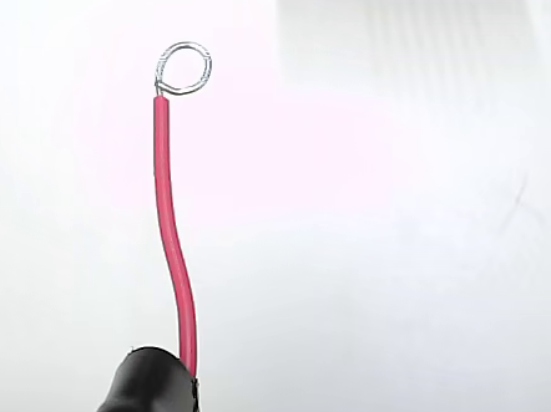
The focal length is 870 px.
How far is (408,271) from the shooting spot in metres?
0.249

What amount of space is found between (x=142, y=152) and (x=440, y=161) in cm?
9.3

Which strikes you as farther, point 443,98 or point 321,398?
point 443,98

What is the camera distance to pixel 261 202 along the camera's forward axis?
26.0 centimetres

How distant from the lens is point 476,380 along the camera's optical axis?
0.234 m

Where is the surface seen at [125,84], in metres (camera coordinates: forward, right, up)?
(0.279, -0.049, 0.040)

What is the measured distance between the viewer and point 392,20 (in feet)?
0.935

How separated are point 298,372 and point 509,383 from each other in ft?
0.200

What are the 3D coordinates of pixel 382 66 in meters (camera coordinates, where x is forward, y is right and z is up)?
(0.278, 0.035, 0.046)

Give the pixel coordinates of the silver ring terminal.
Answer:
(185,70)

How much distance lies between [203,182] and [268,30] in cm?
6.0

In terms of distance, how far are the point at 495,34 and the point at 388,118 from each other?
0.171 ft

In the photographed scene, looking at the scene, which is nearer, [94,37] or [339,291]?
[339,291]

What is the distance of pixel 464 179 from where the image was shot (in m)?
0.260

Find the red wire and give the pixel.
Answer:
[172,248]

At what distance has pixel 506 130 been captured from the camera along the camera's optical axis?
10.48 inches

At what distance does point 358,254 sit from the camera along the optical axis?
25.2 cm

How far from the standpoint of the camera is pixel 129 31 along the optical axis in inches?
11.33
